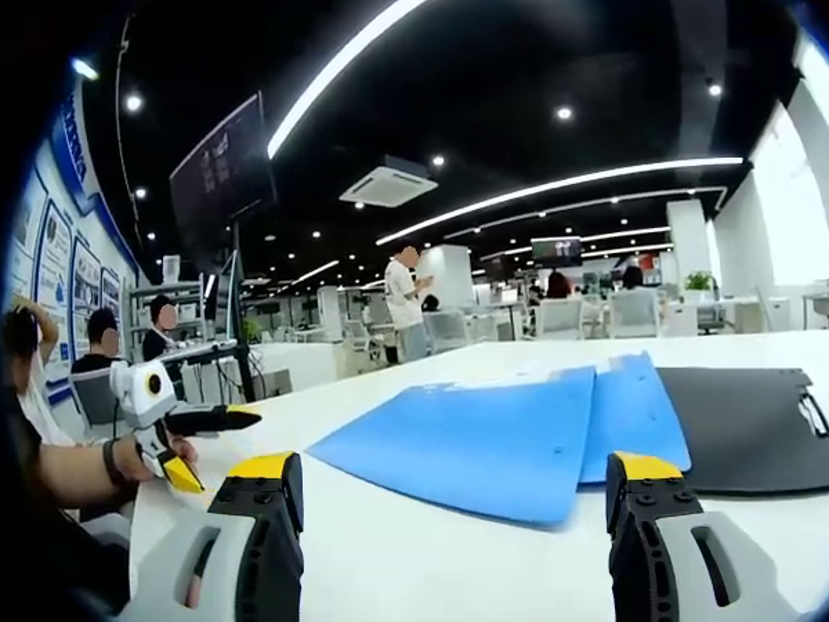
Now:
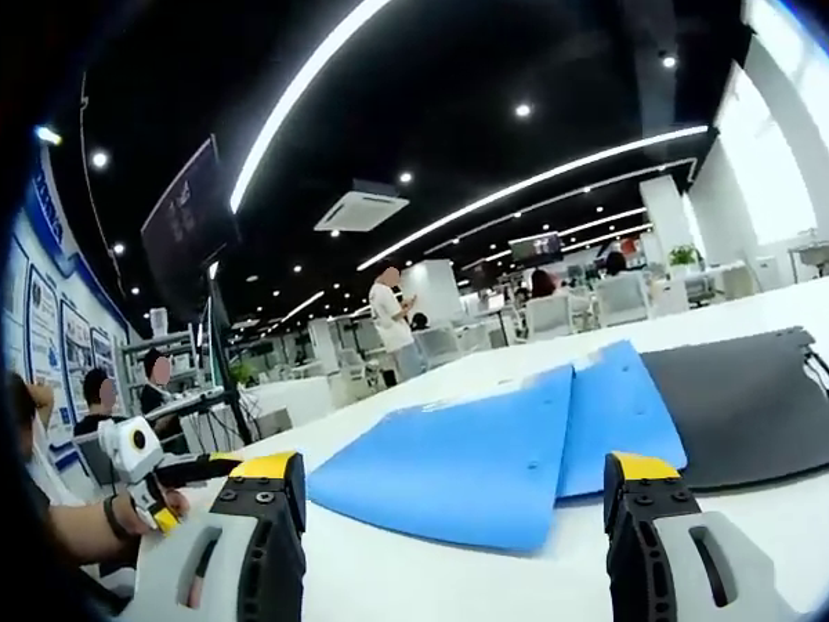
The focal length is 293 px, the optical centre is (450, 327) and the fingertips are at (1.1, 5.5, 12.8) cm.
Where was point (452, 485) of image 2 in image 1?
[476, 462]
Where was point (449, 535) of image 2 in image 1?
[468, 505]
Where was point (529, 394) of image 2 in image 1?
[553, 388]
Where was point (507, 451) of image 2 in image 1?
[532, 436]
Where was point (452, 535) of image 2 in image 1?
[471, 505]
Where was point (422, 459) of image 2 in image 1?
[444, 435]
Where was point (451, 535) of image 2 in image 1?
[470, 505]
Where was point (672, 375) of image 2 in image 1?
[683, 390]
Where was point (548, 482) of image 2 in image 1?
[571, 468]
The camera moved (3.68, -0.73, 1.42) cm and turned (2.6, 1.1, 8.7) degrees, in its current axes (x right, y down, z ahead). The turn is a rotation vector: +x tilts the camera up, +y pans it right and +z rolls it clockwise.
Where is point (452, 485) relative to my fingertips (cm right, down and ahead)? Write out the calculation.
In image 1: (476, 462)
Lens distortion: too large to triangulate
Estimated depth: about 22.7 cm
Right of the camera: about 0.2 cm
Down from the camera: about 13.7 cm
Offset = (right, down, depth) - fingertips = (0.2, 13.7, 22.7) - (1.1, 5.5, 12.8) = (-0.9, 8.2, 9.9) cm
If I closed now, would that point be between the fingertips? no
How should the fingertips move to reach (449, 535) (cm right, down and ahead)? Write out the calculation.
In image 1: (468, 505)
Lens distortion: too large to triangulate
Estimated depth: about 17.2 cm
Right of the camera: about -0.1 cm
Down from the camera: about 15.0 cm
Offset = (right, down, depth) - fingertips = (-0.1, 15.0, 17.2) - (1.1, 5.5, 12.8) = (-1.2, 9.5, 4.4) cm
If I closed now, would that point be between the fingertips? no
